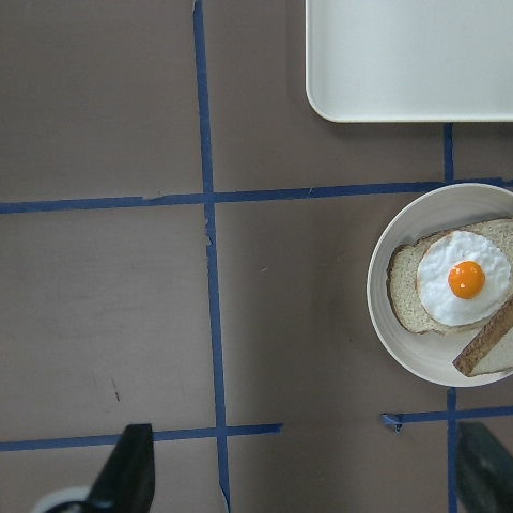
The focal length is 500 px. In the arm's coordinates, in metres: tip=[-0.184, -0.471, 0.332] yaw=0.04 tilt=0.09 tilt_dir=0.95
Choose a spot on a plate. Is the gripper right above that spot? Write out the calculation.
Plate: pixel (464, 203)
Spot straight below the gripper: (258, 301)
Error right in the image ≈ 0.202 m
Error up in the image ≈ 0.093 m
Image right, in the arm's axes = (cos(yaw), sin(yaw)) = (cos(0.04), sin(0.04)) = (0.999, 0.040)
Image up, in the arm's axes = (-sin(yaw), cos(yaw)) = (-0.040, 0.999)
Move = error right × image right + error up × image up = 0.202 × (0.999, 0.040) + 0.093 × (-0.040, 0.999) = (0.198, 0.101) m
New position = tip + move = (-0.184, -0.471) + (0.198, 0.101) = (0.014, -0.370) m
Distance to move = √(0.198² + 0.101²) = 0.222 m
Lined up (within 0.02 m)? 0.222 ≥ 0.02, so no
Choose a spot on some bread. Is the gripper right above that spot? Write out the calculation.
Bread: pixel (497, 350)
Spot straight below the gripper: (258, 301)
Error right in the image ≈ 0.196 m
Error up in the image ≈ -0.034 m
Image right, in the arm's axes = (cos(yaw), sin(yaw)) = (cos(0.04), sin(0.04)) = (0.999, 0.040)
Image up, in the arm's axes = (-sin(yaw), cos(yaw)) = (-0.040, 0.999)
Move = error right × image right + error up × image up = 0.196 × (0.999, 0.040) + (-0.034) × (-0.040, 0.999) = (0.197, -0.026) m
New position = tip + move = (-0.184, -0.471) + (0.197, -0.026) = (0.013, -0.497) m
Distance to move = √(0.197² + (-0.026)²) = 0.199 m
Lined up (within 0.02 m)? 0.199 ≥ 0.02, so no
